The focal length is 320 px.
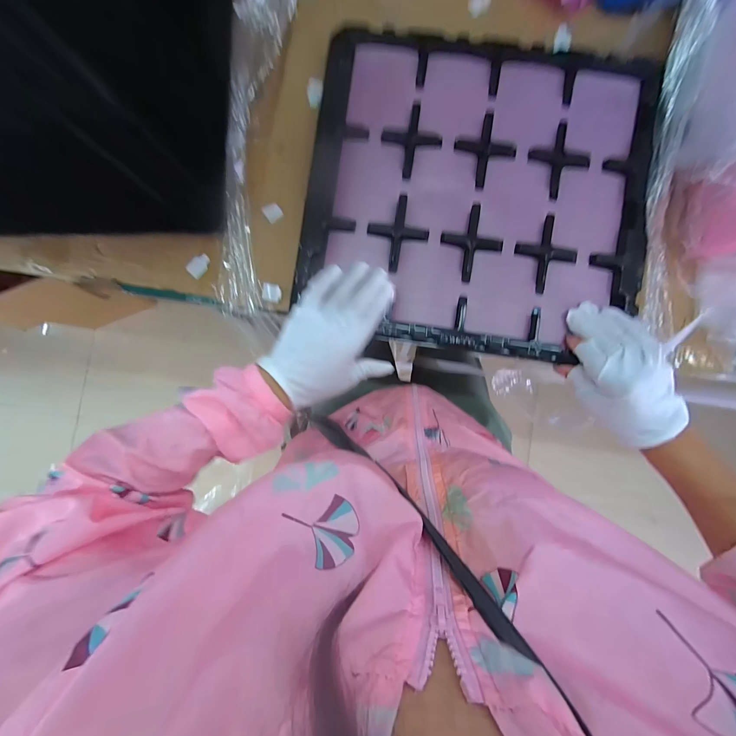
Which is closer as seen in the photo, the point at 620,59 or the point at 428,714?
the point at 428,714

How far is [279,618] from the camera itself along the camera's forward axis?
0.15 metres

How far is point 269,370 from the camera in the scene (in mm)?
290

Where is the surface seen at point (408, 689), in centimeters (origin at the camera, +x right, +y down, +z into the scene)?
(1.7, 13.5, 13.4)

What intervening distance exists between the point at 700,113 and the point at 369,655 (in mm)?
519

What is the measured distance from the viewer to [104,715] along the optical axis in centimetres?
11.7

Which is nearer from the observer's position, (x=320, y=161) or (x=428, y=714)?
(x=428, y=714)

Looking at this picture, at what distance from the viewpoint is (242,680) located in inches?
5.15

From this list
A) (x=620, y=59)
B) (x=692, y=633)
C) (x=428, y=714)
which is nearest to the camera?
(x=428, y=714)

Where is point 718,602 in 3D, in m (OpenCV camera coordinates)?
(0.205, 0.137, 0.187)

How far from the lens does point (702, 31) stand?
307mm

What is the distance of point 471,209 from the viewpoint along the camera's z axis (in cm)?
35.7

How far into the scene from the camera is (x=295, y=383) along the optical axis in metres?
0.29

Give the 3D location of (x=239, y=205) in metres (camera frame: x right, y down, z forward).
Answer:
(-0.142, -0.179, 0.354)

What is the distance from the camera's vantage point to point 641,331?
322 mm

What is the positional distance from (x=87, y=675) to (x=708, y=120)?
58.7 centimetres

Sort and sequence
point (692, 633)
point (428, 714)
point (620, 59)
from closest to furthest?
point (428, 714) → point (692, 633) → point (620, 59)

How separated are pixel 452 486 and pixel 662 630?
0.13 m

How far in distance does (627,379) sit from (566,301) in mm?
103

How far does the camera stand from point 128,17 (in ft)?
1.29

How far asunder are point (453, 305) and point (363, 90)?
0.26m

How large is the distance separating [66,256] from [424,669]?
53.4 centimetres
